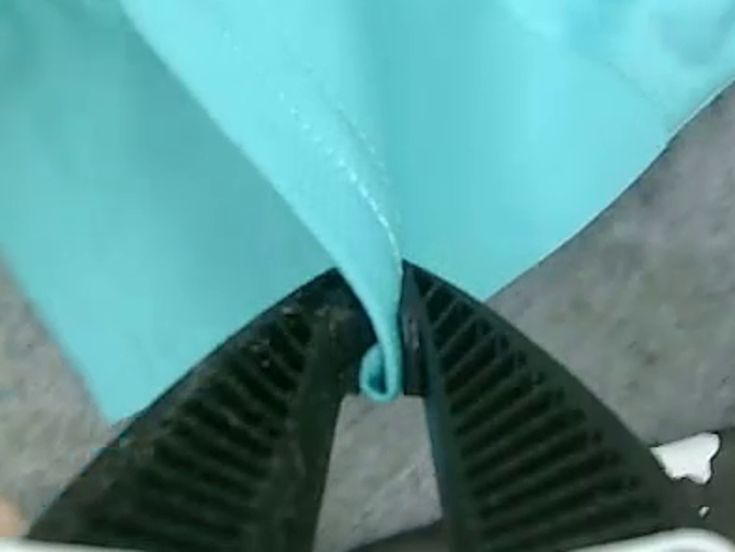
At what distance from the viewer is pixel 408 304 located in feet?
0.420

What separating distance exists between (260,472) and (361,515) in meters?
0.177

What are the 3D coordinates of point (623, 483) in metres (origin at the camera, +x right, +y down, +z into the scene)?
(0.027, 0.022, 0.090)

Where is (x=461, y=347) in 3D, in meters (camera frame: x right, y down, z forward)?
(0.013, 0.010, 0.115)

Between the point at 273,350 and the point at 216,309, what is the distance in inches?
4.74

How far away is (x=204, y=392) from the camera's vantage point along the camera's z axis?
0.105 meters

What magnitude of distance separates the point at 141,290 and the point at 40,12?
74mm

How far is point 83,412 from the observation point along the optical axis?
0.240 metres

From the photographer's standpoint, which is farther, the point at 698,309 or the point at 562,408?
the point at 698,309

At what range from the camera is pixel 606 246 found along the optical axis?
0.834 feet

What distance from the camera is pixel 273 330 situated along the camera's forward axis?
4.66 inches

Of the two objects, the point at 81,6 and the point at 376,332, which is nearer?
the point at 376,332

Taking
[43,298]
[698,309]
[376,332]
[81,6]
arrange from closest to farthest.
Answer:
[376,332], [81,6], [43,298], [698,309]

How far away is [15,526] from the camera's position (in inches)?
9.74

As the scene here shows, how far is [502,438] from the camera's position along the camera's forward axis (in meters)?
0.097

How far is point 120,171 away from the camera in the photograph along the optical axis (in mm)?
219

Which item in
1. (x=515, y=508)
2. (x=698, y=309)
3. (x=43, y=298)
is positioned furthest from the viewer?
(x=698, y=309)

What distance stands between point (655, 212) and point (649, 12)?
63 millimetres

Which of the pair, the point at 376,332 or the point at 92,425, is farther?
the point at 92,425

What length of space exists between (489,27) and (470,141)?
3.1 cm

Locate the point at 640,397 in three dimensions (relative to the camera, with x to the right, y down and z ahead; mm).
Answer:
(87, 39, 271)

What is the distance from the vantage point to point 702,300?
0.266 m
